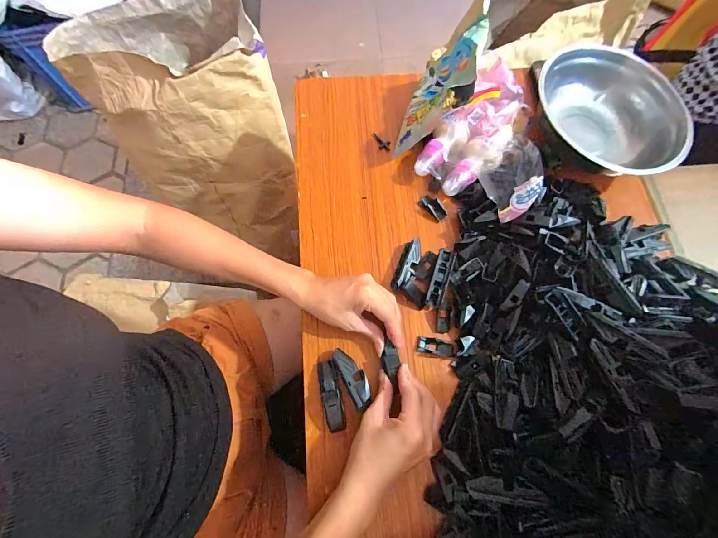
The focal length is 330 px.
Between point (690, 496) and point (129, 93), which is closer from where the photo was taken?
point (690, 496)

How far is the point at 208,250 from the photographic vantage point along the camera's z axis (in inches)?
14.00

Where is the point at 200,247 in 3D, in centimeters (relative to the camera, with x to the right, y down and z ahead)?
(-16.8, -2.3, 35.4)

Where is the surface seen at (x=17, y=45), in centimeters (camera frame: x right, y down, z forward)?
(-106.4, -69.7, 104.0)

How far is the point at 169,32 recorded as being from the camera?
71.6 cm

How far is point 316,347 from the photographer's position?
0.39 meters

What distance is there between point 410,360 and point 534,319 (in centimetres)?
14.5

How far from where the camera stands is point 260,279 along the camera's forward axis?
1.193 ft

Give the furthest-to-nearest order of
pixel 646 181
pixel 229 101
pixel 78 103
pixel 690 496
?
pixel 78 103
pixel 229 101
pixel 646 181
pixel 690 496

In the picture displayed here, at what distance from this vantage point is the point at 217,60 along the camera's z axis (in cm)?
55.5

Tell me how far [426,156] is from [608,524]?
422mm

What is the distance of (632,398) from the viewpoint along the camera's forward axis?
1.017 ft

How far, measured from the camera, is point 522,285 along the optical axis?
1.257ft

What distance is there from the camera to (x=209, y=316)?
57.4 cm

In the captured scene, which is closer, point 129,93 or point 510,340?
point 510,340

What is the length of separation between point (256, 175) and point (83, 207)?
1.466 feet

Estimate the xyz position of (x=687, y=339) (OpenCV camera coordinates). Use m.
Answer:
(0.321, 0.069, 0.325)

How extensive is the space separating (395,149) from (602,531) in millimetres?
467

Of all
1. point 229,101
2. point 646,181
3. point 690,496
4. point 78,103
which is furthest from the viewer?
point 78,103

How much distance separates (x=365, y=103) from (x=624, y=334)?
1.496ft

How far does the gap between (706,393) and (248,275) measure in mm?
440

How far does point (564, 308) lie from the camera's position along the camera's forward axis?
35.0 centimetres

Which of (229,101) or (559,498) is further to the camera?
(229,101)
